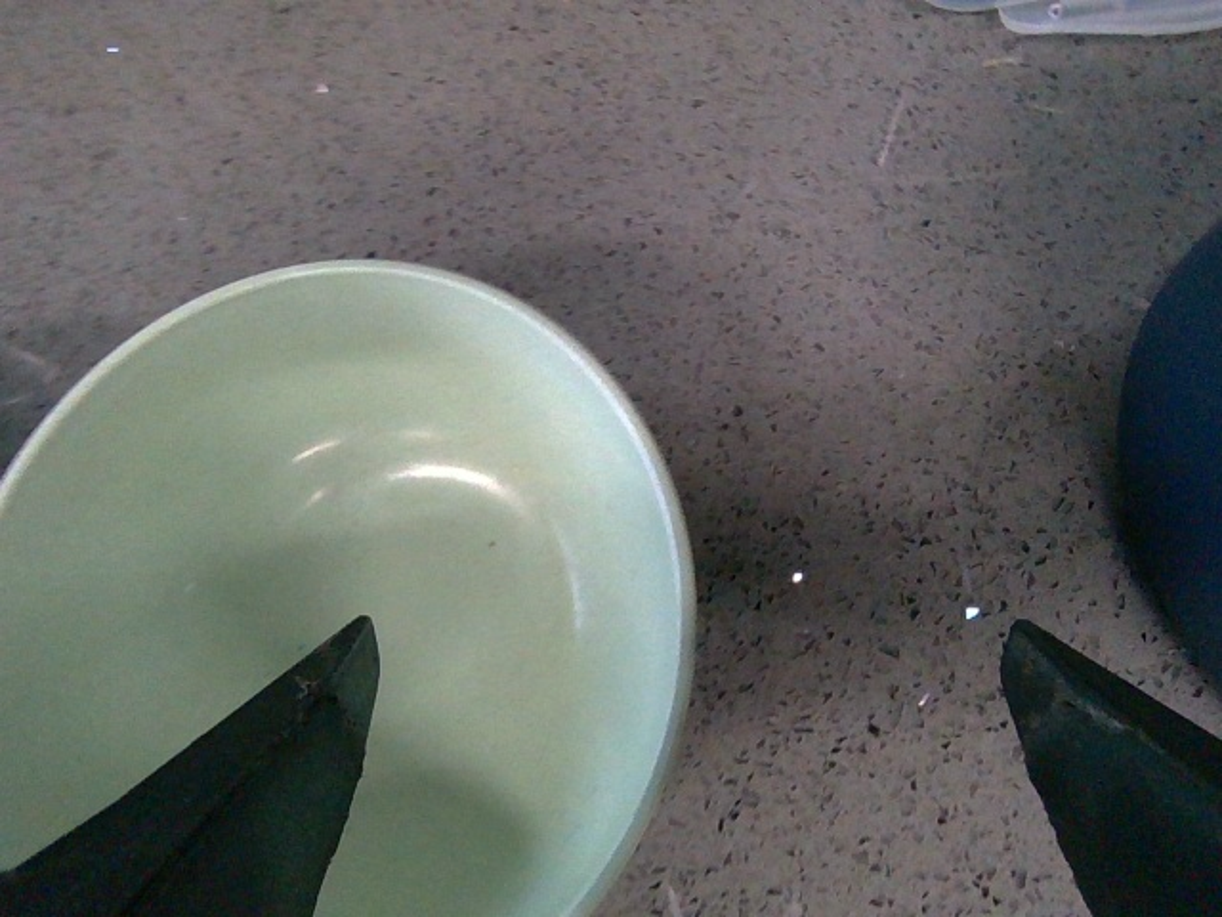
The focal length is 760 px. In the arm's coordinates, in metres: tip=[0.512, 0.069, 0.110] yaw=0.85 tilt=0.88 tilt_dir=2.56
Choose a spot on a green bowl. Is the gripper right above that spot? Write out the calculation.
Green bowl: pixel (329, 444)
Where the gripper would land: (680, 652)
Error right in the picture ≈ -0.081 m
Error up in the picture ≈ 0.050 m
Picture right, in the arm's axes = (cos(yaw), sin(yaw)) = (cos(0.85), sin(0.85)) = (0.660, 0.751)
Picture up, in the arm's axes = (-sin(yaw), cos(yaw)) = (-0.751, 0.660)
Move = error right * picture right + error up * picture up = -0.081 * (0.660, 0.751) + 0.050 * (-0.751, 0.660) = (-0.091, -0.028) m
Goal = tip + move = (0.512, 0.069) + (-0.091, -0.028) = (0.421, 0.041) m
Length of the move = sqrt((-0.091)^2 + (-0.028)^2) = 0.095 m
Lined up (within 0.02 m)? 0.095 >= 0.02, so no
